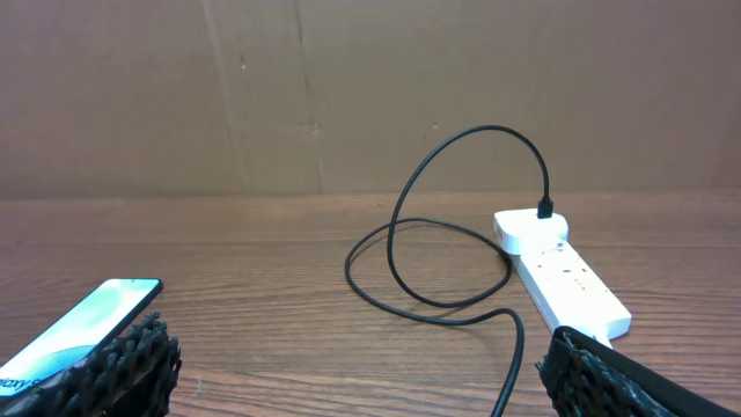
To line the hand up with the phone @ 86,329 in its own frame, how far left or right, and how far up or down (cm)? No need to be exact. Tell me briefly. Move the gripper 28cm left and 19cm down.
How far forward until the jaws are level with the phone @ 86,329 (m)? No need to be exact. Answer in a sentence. The approach-axis offset between the TCP and the phone @ 86,329 is 0.21m.
